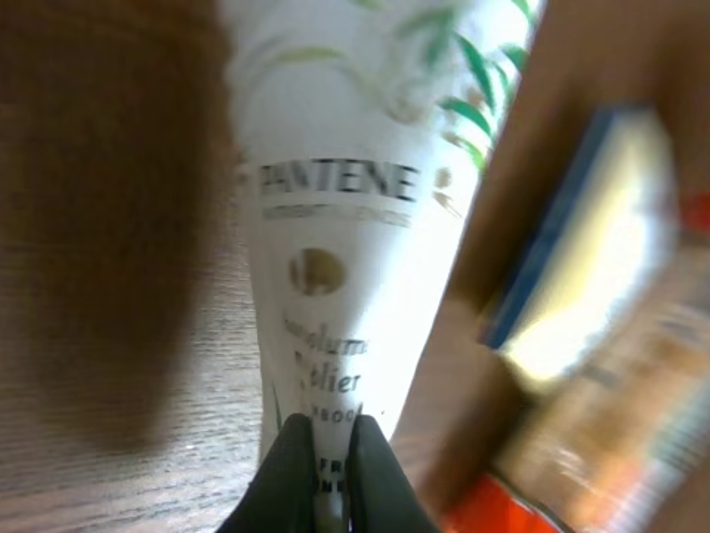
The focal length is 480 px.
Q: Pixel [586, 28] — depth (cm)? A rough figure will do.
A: 26 centimeters
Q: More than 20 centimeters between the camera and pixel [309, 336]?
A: no
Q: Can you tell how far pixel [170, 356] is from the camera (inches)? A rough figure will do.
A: 6 inches
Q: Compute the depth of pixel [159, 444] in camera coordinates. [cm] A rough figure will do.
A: 16 centimeters
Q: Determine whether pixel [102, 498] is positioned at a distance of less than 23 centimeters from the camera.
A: yes
